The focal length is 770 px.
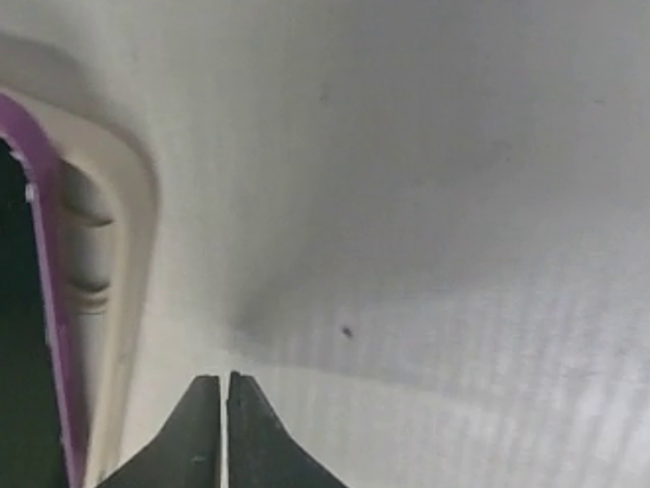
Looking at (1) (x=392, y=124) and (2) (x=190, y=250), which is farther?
(2) (x=190, y=250)

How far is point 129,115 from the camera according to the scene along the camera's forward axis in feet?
0.450

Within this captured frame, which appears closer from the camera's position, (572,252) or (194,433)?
(194,433)

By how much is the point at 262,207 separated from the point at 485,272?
4.0 centimetres

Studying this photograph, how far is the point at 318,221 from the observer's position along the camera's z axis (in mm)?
137

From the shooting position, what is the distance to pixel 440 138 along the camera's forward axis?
0.123 m

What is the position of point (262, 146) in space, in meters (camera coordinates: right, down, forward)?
(-0.011, -0.017, 0.133)

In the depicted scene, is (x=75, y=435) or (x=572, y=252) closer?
(x=572, y=252)

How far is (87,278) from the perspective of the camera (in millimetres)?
151

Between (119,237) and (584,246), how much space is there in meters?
0.080

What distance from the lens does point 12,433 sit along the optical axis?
164mm

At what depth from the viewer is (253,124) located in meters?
0.131

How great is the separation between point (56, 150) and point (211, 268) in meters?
0.037

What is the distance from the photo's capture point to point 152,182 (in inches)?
5.63

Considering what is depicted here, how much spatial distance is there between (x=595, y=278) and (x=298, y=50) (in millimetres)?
59

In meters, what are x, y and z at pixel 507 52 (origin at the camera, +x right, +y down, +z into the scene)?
(0.025, -0.027, 0.114)

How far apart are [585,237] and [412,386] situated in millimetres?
44

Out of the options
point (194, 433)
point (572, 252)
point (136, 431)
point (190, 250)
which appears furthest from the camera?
point (136, 431)

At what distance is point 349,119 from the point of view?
4.95 inches

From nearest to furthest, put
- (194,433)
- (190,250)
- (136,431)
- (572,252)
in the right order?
(194,433), (572,252), (190,250), (136,431)

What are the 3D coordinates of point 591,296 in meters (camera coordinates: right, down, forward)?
(0.042, 0.009, 0.129)

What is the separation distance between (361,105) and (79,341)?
7.6 cm

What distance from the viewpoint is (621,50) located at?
11.0 centimetres
